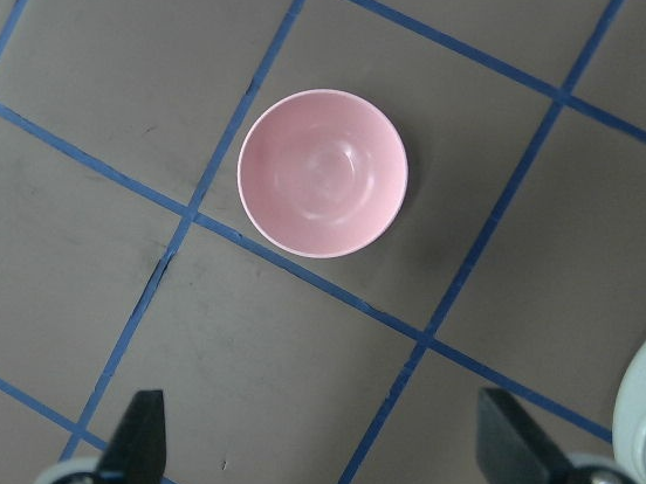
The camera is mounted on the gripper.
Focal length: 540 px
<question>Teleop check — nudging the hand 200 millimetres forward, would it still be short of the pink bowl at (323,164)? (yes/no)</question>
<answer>Yes.</answer>
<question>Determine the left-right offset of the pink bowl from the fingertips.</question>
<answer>Right by 29 millimetres.</answer>
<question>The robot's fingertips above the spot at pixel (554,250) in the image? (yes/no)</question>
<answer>No.</answer>
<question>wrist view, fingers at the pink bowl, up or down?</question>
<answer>Up.</answer>
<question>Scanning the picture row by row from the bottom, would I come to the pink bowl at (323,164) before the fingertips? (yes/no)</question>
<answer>No.</answer>
